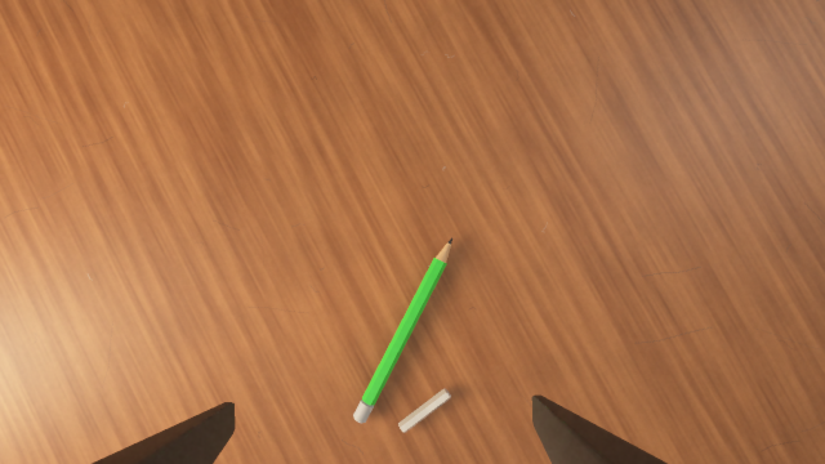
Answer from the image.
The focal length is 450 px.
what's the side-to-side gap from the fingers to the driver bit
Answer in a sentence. The TCP must translate sideways to align with the driver bit, by 0.6 in right.
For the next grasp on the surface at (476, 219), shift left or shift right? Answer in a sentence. To line up with the surface at (476, 219), the gripper must shift right.
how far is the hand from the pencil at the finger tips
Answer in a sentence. The straight-line distance between the gripper tips and the pencil is 3.7 in.
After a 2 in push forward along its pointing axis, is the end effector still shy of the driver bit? Yes.
